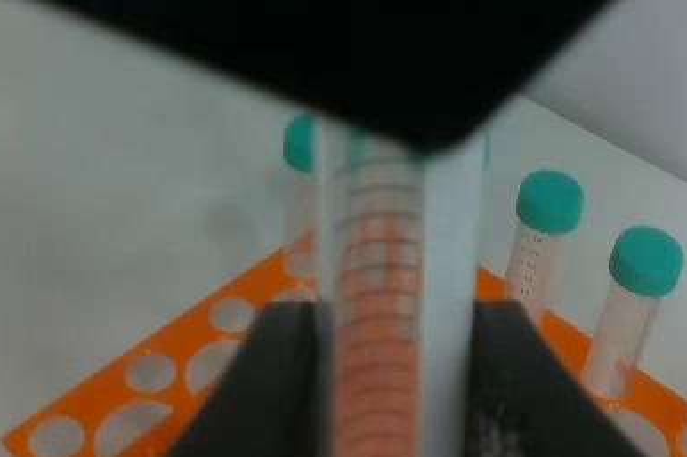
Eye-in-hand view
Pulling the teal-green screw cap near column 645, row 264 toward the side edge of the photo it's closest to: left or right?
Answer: Right
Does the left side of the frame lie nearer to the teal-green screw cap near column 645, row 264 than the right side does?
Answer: No
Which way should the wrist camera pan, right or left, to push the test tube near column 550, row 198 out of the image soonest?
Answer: Left
